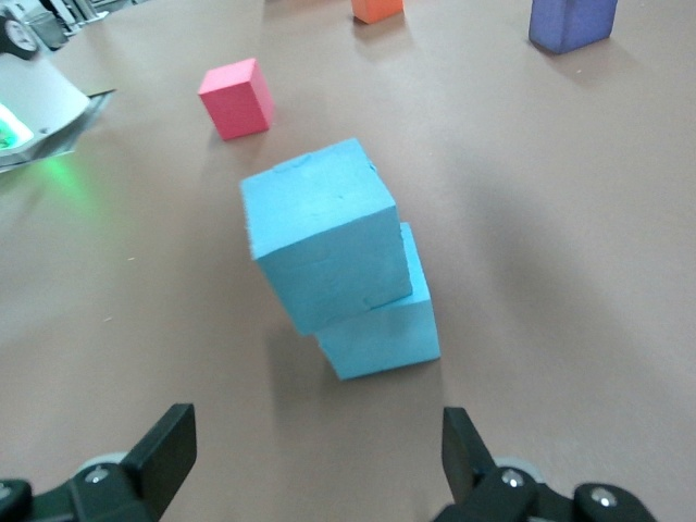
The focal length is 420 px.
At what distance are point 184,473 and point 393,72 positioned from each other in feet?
1.593

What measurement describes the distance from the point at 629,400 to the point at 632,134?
0.756 feet

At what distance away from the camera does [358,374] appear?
255 millimetres

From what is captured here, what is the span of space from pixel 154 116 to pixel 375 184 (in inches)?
21.09

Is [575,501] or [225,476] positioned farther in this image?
[225,476]

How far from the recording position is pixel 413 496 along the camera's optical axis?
206mm

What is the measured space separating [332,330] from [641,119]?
31.8 centimetres

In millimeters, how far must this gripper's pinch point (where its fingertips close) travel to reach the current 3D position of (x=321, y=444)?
83

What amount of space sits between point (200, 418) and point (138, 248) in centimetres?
20.5

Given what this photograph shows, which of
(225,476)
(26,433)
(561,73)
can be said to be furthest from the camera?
(561,73)

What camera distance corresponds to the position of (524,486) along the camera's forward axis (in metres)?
0.100

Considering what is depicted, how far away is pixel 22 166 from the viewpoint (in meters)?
0.593

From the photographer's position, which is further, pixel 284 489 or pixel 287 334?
pixel 287 334

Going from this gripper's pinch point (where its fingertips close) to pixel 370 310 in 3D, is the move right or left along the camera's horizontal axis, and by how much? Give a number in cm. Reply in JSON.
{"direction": "right", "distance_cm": 2.1}

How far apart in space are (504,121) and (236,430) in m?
0.342

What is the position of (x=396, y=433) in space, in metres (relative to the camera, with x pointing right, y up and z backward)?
(0.025, -0.093, -0.229)

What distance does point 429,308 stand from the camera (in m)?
0.219

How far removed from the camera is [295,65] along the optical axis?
59.1cm

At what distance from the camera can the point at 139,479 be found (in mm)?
113

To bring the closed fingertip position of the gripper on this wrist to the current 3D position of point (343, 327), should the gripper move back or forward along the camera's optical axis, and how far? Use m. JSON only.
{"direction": "forward", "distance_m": 0.059}

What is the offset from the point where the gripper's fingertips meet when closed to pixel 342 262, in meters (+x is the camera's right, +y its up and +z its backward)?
(0.007, 0.060, -0.021)

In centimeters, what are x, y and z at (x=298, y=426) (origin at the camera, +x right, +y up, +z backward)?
(-3.0, -9.6, -24.5)

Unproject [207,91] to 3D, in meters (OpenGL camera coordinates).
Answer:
(-0.155, 0.185, -0.453)

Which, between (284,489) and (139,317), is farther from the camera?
(139,317)

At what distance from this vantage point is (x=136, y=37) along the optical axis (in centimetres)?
90.7

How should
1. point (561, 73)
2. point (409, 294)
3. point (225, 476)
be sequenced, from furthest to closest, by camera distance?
point (561, 73)
point (225, 476)
point (409, 294)

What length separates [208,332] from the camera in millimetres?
309
